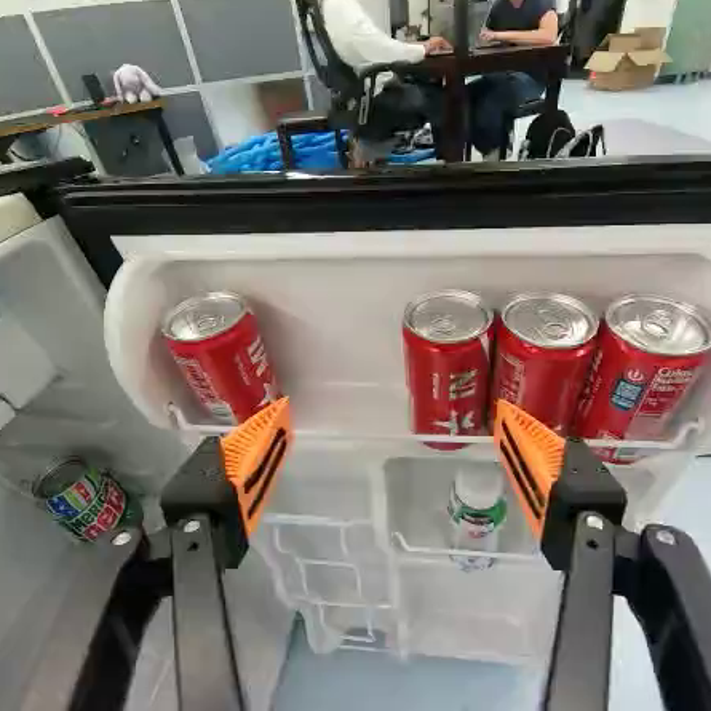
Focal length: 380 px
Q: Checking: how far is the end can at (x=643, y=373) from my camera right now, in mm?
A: That's 207 millimeters.
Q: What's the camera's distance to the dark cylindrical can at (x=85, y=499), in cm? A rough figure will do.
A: 40 centimeters from the camera.
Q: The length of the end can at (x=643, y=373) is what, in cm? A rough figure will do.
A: 9 centimeters or so.
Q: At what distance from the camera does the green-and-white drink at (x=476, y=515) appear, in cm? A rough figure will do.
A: About 33 centimeters from the camera.
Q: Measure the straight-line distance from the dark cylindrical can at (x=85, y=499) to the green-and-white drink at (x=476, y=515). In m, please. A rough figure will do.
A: I'd say 0.41 meters.
